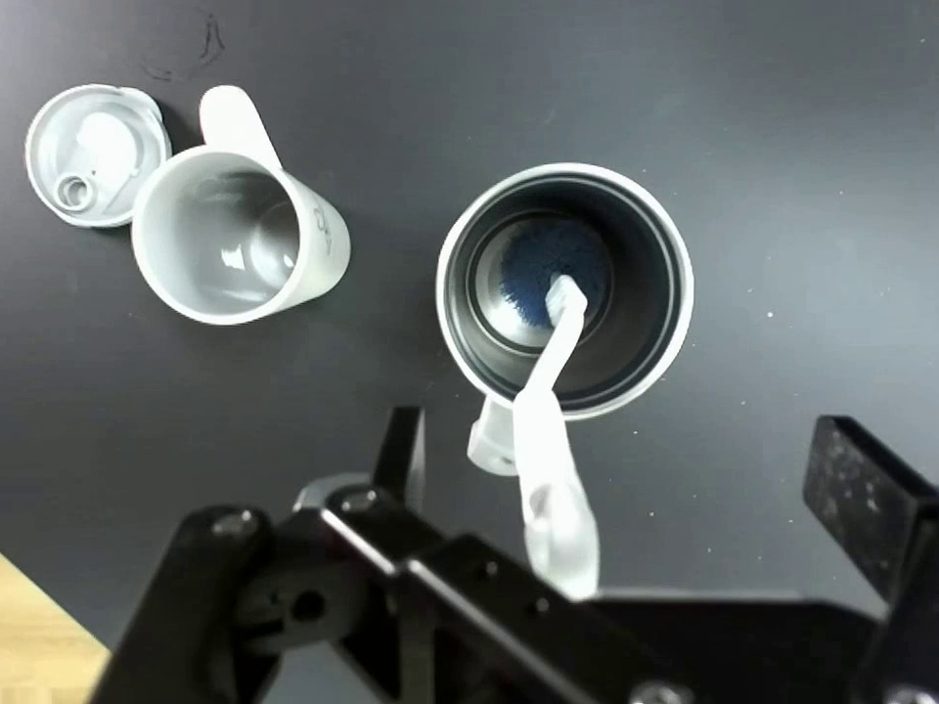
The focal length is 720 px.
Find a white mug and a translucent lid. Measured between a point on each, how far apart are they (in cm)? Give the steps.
White mug: at (240, 236), depth ≈ 44.7 cm
Translucent lid: at (96, 143), depth ≈ 45.0 cm
Offset across the image ≈ 10.8 cm
Depth offset = 45.0 - 44.7 = 0.3 cm
Distance = sqrt(offset across the image^2 + depth offset^2) = sqrt(10.8^2 + 0.3^2) = 10.8 cm
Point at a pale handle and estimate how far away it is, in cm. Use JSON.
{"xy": [231, 123], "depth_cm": 36.3}
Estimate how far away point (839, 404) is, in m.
0.465
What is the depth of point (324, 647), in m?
0.500
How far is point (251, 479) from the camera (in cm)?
48.7
